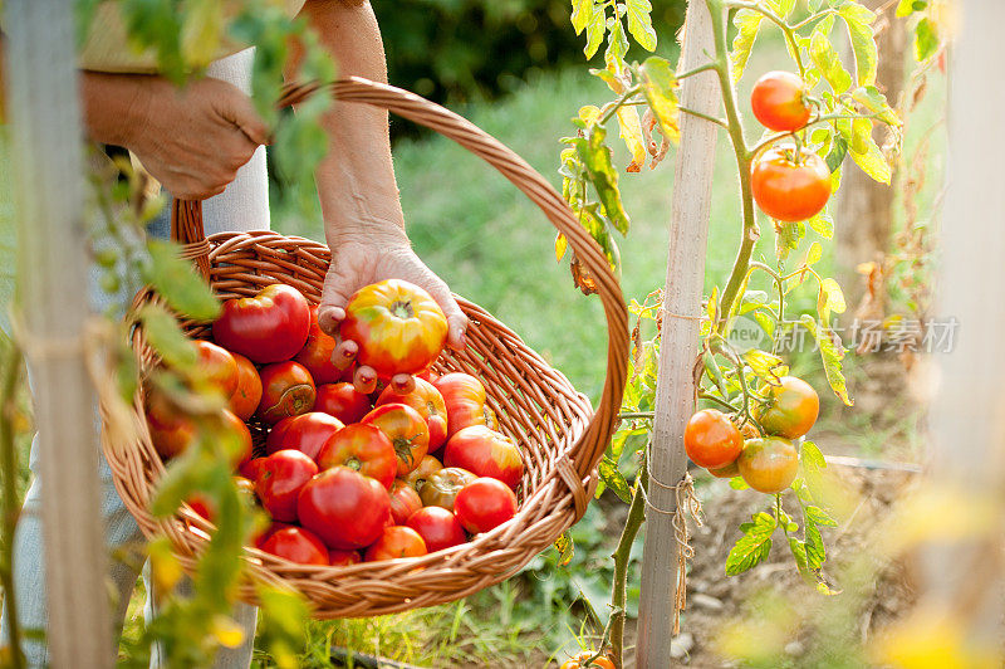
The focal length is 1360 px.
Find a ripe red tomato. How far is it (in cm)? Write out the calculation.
Position in the image: (395, 327)
Edges: (346, 307), (442, 347)
Size in the image = √((442 - 346)² + (347 - 307)²) = 104 px
Physical size ≈ 8.7 cm
Distance from the camera = focal length × physical size / size in the image = 1360 × 8.7 / 104 = 113.8 cm
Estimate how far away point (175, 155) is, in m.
1.042
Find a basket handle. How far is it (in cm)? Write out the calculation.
Position in the image: (529, 186)
Edges: (284, 96), (627, 348)
Size in the image = √((627 - 284)² + (348 - 96)²) = 426 px
Physical size ≈ 31.3 cm
Distance from the camera = focal length × physical size / size in the image = 1360 × 31.3 / 426 = 99.9 cm
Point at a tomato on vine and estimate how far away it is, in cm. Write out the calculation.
Position in the image: (790, 184)
Edges: (750, 171), (829, 195)
Size in the image = √((829 - 750)² + (195 - 171)²) = 83 px
Physical size ≈ 6.3 cm
Distance from the camera = focal length × physical size / size in the image = 1360 × 6.3 / 83 = 103.2 cm
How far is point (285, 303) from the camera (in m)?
1.164
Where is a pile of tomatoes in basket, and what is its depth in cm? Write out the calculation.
Position in the image: (349, 434)
Edges: (195, 343), (515, 509)
Size in the image = √((515 - 195)² + (509 - 343)²) = 360 px
Physical size ≈ 29.9 cm
Distance from the camera = focal length × physical size / size in the image = 1360 × 29.9 / 360 = 113.0 cm
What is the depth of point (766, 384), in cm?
111.0
